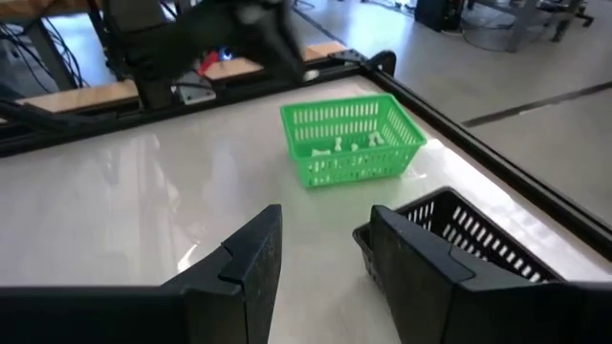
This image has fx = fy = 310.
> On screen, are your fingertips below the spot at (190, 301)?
no
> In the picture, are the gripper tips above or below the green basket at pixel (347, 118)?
below
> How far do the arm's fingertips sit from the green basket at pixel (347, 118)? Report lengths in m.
0.330 meters
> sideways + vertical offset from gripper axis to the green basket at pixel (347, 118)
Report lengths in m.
right by 0.048 meters, then down by 0.029 meters
